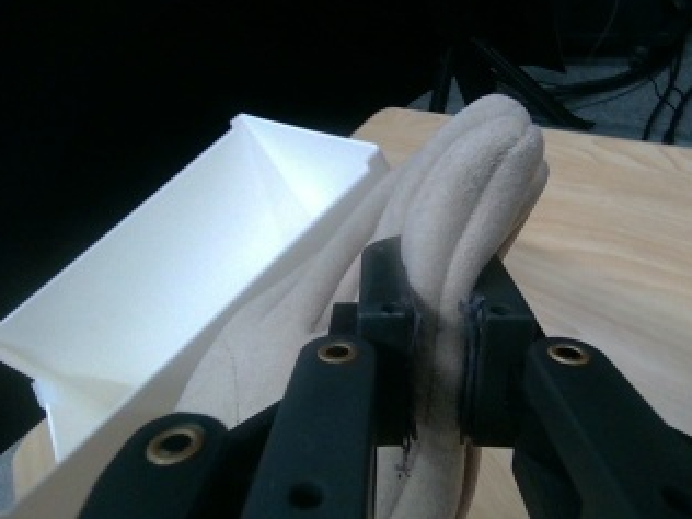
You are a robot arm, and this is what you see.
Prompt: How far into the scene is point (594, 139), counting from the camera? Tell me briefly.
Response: Point (594, 139) has a depth from the camera of 41.7 cm.

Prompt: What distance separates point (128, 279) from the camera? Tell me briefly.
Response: Relative to the camera, point (128, 279) sits at a depth of 43.6 cm.

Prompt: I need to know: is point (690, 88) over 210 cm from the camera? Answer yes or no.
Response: No.

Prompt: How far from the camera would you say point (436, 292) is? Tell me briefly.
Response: Point (436, 292) has a depth from the camera of 9.0 cm.

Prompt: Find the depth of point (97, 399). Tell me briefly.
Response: The camera is separated from point (97, 399) by 44.0 cm.

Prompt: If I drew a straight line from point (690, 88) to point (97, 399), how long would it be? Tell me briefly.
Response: The actual distance between point (690, 88) and point (97, 399) is close to 157.9 cm.

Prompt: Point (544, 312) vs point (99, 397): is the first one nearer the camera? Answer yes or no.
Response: Yes.

